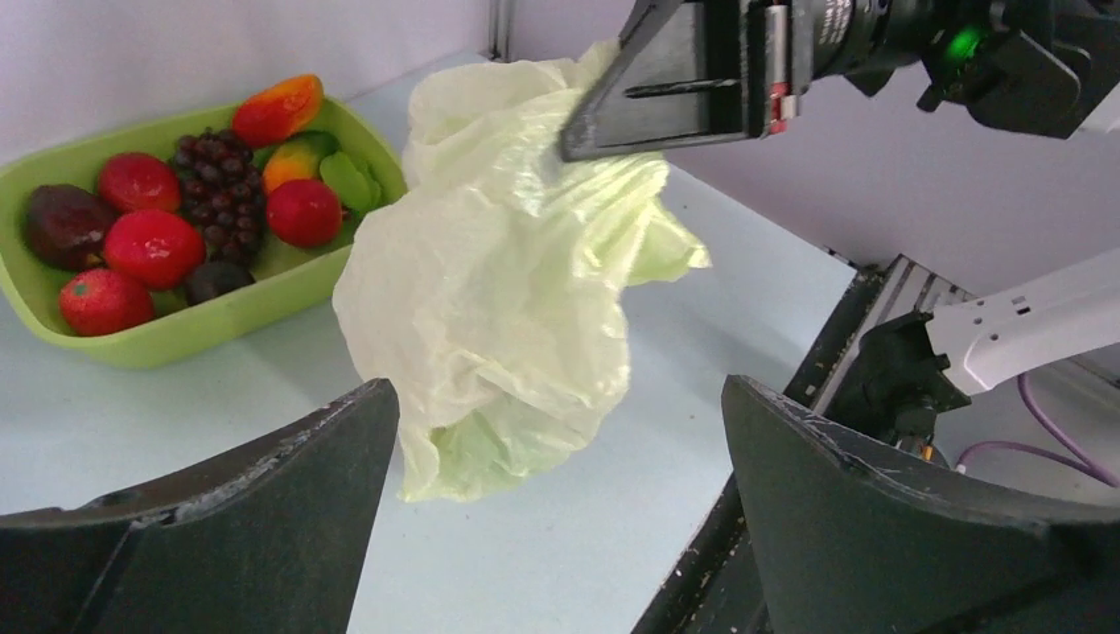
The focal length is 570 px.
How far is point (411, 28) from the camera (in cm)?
83.2
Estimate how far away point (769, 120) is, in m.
0.233
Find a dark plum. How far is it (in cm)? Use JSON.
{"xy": [58, 218], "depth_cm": 53.2}
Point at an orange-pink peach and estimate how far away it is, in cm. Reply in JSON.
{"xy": [281, 108], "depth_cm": 63.6}
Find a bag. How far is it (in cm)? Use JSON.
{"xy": [502, 292], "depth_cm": 23.2}
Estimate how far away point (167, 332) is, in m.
0.477
